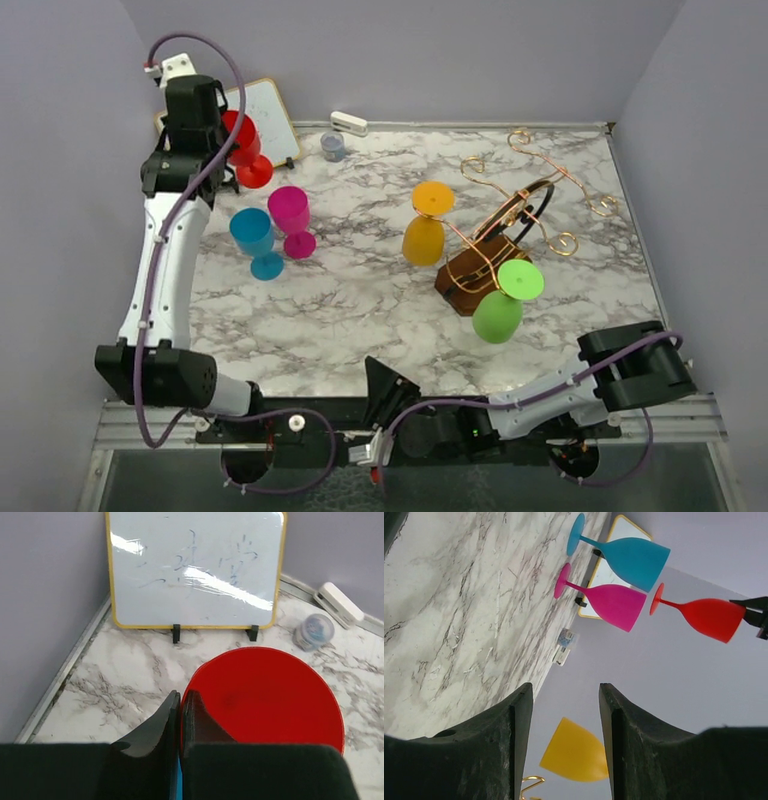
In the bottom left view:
<question>Say how far point (243, 602) is from the whiteboard at pixel (195, 563).</question>
<answer>0.112 metres</answer>
<question>More than 0.3 metres between the camera and the whiteboard at pixel (195, 563)?</question>
<answer>yes</answer>
<question>Along the viewing direction, how far away is point (254, 719)?</question>
<answer>0.171 metres</answer>
<question>Distance between point (254, 719) and point (34, 727) please</question>
<answer>0.435 metres</answer>
<question>From this vantage point, how far off is point (36, 724)?</question>
<answer>0.457 metres</answer>
<question>distance camera point (226, 712)</question>
<answer>0.173 metres</answer>
